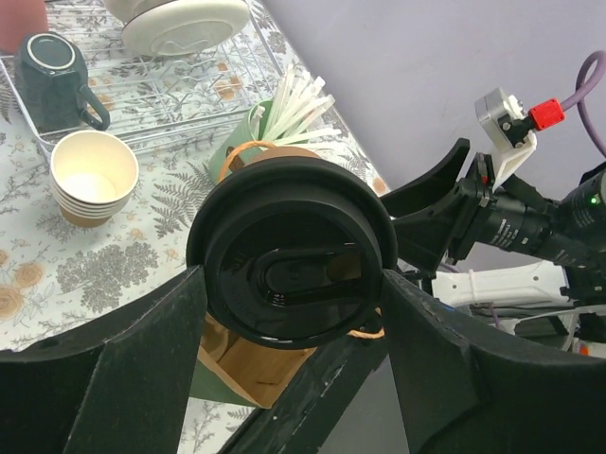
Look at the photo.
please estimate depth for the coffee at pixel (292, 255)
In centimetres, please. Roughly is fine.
14 cm
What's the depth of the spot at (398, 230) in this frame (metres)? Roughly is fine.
0.36 m
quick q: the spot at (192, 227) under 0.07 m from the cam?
no
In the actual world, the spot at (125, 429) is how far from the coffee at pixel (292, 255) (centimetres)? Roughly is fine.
8 cm
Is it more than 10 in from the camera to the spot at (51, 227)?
yes
